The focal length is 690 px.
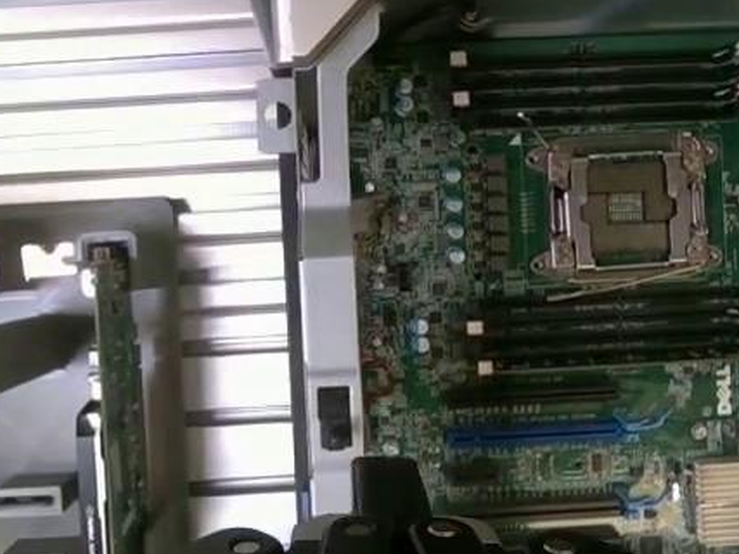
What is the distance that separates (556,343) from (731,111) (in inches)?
5.89

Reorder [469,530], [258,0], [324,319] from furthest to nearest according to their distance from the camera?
1. [258,0]
2. [324,319]
3. [469,530]

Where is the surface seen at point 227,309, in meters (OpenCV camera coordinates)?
(-0.079, 0.018, 0.376)

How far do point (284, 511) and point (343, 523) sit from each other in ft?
0.92

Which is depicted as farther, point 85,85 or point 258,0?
point 85,85

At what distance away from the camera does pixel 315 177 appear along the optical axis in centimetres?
22.3

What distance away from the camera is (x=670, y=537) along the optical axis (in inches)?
14.66

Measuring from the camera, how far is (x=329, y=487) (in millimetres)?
210

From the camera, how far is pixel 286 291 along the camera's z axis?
37.5cm

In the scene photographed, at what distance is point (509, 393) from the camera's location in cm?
36.3

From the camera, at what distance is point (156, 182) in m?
0.37

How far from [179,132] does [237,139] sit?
3.3 cm

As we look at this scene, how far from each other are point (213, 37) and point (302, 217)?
0.651 feet

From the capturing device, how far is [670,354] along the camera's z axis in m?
0.36

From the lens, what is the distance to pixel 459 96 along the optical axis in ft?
1.11

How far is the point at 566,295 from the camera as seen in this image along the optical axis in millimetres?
359

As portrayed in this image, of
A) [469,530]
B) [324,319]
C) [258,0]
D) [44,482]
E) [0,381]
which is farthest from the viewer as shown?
[44,482]

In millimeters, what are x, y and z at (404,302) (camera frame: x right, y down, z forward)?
(18, 13, 359)

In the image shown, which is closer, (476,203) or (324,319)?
(324,319)

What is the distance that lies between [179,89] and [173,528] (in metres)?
0.24

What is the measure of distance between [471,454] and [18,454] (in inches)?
9.73

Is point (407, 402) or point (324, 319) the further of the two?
point (407, 402)

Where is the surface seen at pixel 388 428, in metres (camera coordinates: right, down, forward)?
(0.010, 0.080, 0.362)
